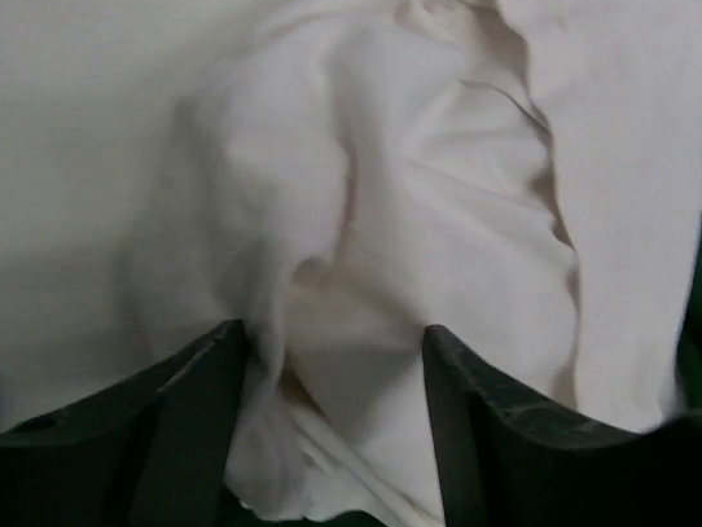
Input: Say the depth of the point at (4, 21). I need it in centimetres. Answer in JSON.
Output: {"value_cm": 19.5}
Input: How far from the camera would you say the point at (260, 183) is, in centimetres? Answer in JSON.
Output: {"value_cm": 15.8}
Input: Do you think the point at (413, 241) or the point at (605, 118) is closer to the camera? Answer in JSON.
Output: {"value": "point at (413, 241)"}
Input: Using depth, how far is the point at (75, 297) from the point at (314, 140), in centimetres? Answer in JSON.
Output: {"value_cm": 11.9}
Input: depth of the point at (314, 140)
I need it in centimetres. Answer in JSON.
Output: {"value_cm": 16.7}
